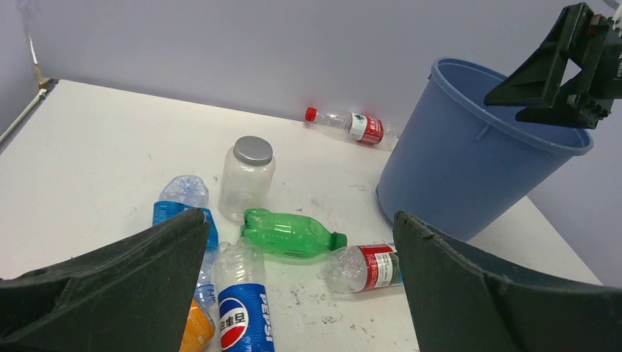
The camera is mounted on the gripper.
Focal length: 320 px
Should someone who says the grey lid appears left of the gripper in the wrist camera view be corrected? no
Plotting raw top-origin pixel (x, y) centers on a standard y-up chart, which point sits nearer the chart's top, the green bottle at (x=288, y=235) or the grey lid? the green bottle
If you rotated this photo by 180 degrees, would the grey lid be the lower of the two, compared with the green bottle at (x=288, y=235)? yes
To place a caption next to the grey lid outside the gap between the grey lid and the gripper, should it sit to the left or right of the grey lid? left
